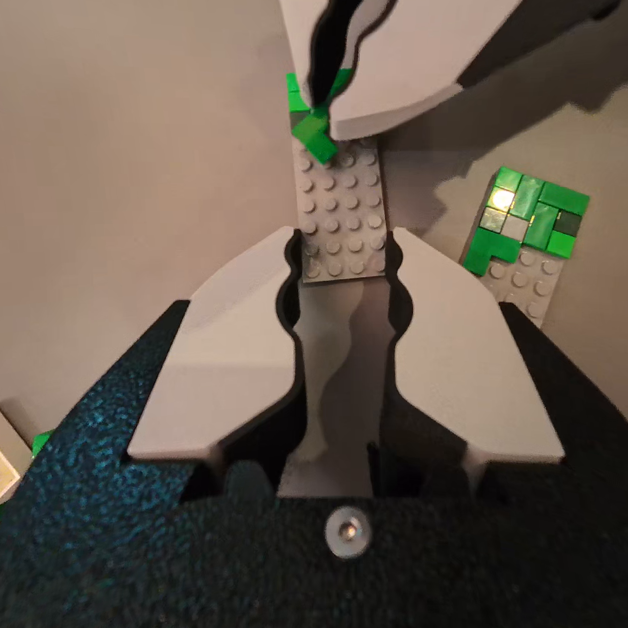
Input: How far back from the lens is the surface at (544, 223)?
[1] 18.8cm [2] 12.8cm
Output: [2]
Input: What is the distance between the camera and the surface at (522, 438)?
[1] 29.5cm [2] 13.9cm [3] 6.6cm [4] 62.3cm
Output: [3]
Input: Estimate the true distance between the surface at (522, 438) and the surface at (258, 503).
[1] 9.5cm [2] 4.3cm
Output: [2]
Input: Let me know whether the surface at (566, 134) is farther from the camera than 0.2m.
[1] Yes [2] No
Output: [2]
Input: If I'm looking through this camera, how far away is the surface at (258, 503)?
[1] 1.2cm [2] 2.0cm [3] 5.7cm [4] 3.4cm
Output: [3]
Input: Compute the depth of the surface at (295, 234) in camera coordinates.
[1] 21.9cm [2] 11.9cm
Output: [2]
